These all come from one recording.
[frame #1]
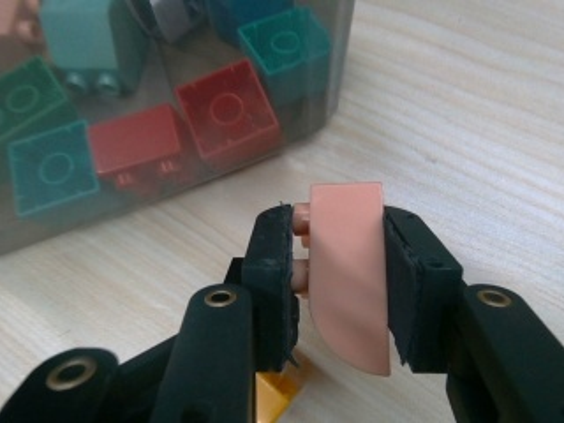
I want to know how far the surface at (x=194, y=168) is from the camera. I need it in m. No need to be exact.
0.15 metres
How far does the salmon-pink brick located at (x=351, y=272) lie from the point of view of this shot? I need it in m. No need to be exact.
0.09 metres
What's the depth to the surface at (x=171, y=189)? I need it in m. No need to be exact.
0.16 metres
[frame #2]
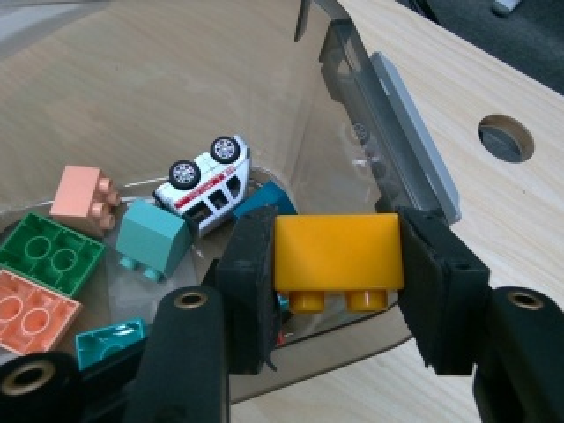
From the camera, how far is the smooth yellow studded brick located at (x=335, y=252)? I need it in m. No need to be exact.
0.09 metres
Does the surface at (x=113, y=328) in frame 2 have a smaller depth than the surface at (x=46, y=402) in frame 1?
Nope
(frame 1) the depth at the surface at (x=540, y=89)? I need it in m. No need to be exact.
0.16 metres
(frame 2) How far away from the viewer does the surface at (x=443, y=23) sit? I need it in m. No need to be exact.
1.32 metres
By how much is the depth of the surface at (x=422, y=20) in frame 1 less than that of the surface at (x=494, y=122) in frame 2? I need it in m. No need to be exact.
0.14 metres
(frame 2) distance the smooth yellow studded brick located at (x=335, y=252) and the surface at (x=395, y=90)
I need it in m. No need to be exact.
0.11 metres
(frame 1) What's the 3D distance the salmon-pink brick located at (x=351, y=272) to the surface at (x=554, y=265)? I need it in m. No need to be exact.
0.10 metres
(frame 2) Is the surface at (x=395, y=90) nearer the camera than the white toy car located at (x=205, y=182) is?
Yep
